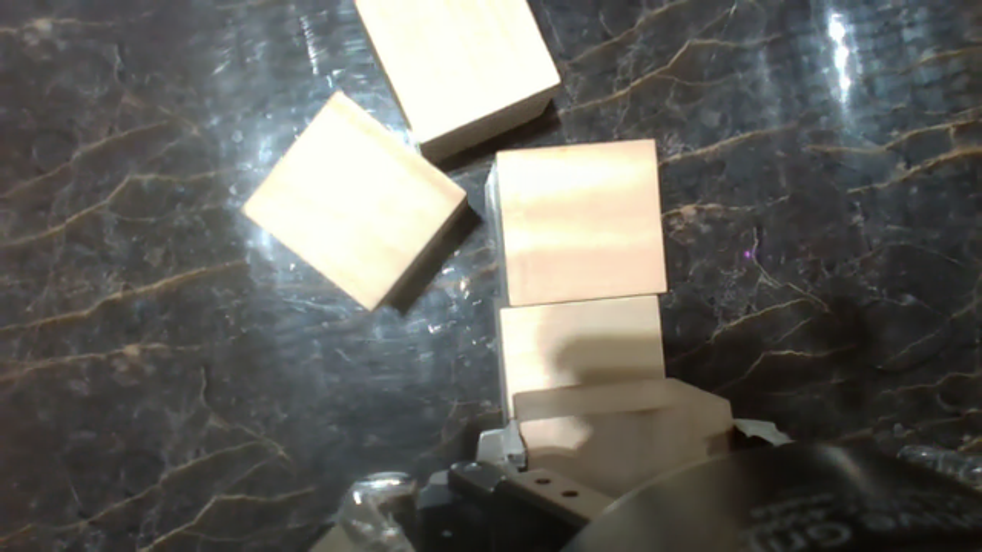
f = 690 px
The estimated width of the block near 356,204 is 6 centimetres.
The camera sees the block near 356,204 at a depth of 25 centimetres.
